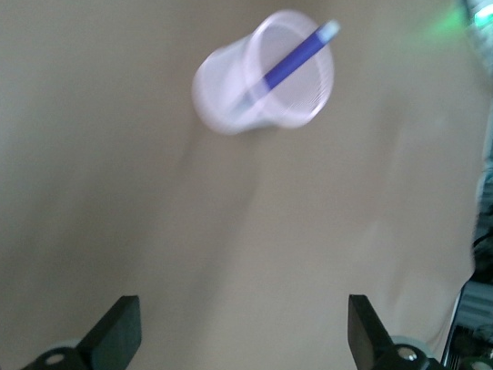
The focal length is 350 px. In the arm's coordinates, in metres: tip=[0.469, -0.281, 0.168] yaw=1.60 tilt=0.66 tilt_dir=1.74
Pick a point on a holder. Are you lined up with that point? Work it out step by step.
Holder: at (233, 87)
Spot straight below the gripper: (131, 241)
Offset right in the picture: about 0.069 m
Offset up in the picture: about 0.130 m
Picture right, in the arm's axes = (cos(yaw), sin(yaw)) = (cos(1.60), sin(1.60)) = (-0.029, 1.000)
Picture up, in the arm's axes = (-sin(yaw), cos(yaw)) = (-1.000, -0.029)
Move = offset right * picture right + offset up * picture up = 0.069 * (-0.029, 1.000) + 0.130 * (-1.000, -0.029) = (-0.132, 0.065) m
Target = tip + move = (0.469, -0.281) + (-0.132, 0.065) = (0.337, -0.216) m
Length of the move = sqrt((-0.132)^2 + 0.065^2) = 0.147 m
Lined up (within 0.02 m)? 0.147 >= 0.02, so no
